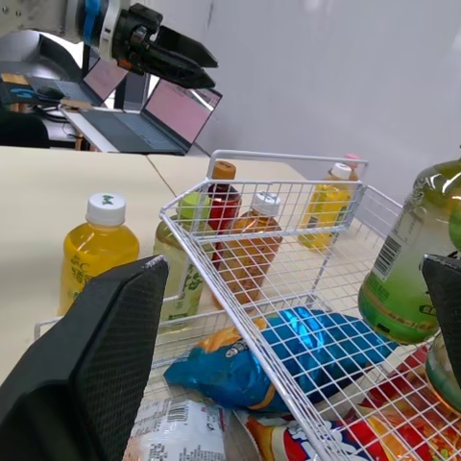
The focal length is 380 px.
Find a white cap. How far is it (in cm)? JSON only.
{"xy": [106, 206], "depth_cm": 30.4}
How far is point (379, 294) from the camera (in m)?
0.240
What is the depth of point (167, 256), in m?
0.363
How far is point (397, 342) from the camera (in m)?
0.244
